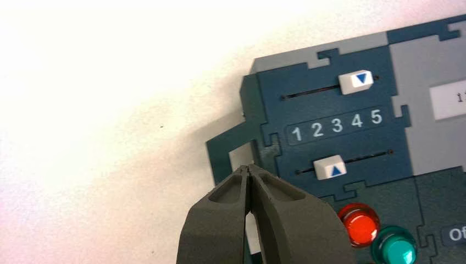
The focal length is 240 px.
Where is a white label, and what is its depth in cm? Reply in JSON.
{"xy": [447, 93], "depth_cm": 17.0}
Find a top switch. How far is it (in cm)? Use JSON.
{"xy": [356, 81], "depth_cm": 16.9}
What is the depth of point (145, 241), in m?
0.252
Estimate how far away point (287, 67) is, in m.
0.177
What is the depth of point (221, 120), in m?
0.246
